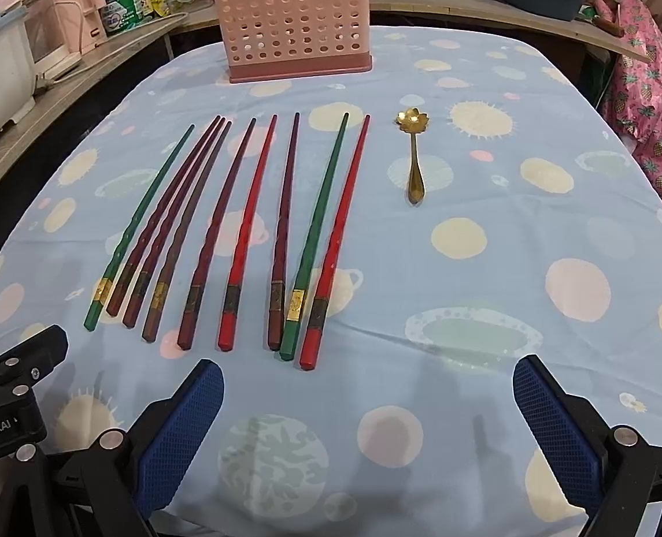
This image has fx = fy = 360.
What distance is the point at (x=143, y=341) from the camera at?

Maybe 19.6 cm.

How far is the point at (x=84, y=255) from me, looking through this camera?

I'd say 24.9 cm.

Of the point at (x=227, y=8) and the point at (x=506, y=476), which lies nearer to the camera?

The point at (x=506, y=476) is closer.

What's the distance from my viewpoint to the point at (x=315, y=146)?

The point at (x=315, y=146) sits about 29.3 cm away.

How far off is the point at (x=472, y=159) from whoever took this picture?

Estimated at 26.3 cm.

